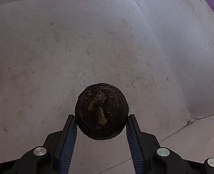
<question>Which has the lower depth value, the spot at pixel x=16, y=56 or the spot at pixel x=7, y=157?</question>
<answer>The spot at pixel x=7, y=157.</answer>
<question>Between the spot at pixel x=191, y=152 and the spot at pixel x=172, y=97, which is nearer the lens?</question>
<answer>The spot at pixel x=191, y=152.</answer>
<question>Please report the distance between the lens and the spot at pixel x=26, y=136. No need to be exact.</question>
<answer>149 millimetres.</answer>
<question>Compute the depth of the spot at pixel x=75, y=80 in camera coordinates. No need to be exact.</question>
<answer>188 millimetres.</answer>
